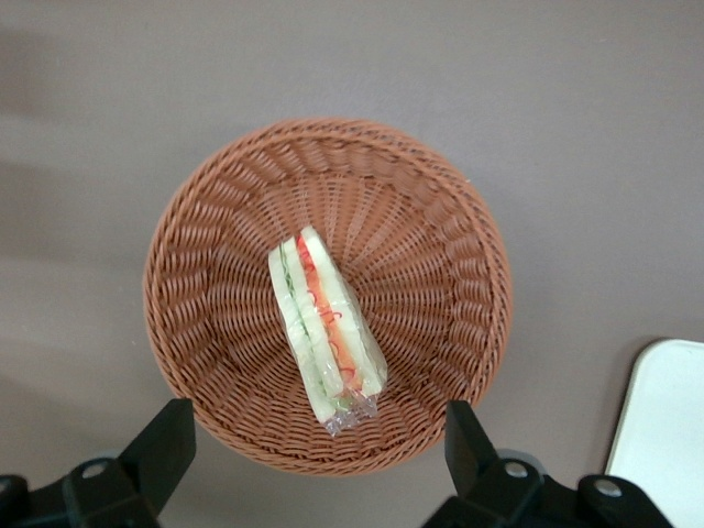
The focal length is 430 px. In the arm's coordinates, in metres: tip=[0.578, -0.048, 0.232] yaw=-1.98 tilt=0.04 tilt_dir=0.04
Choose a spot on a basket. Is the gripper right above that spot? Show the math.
Basket: at (409, 231)
Where the gripper would land: (339, 320)
Error right in the image ≈ 0.057 m
Error up in the image ≈ 0.056 m
Image right, in the arm's axes = (cos(yaw), sin(yaw)) = (cos(-1.98), sin(-1.98)) = (-0.398, -0.917)
Image up, in the arm's axes = (-sin(yaw), cos(yaw)) = (0.917, -0.398)
Move = error right · image right + error up · image up = 0.057 · (-0.398, -0.917) + 0.056 · (0.917, -0.398) = (0.029, -0.075) m
Goal = tip + move = (0.578, -0.048) + (0.029, -0.075) = (0.607, -0.123) m
Length of the move = √(0.029² + (-0.075)²) = 0.080 m
Lined up (within 0.02 m)? 0.080 ≥ 0.02, so no
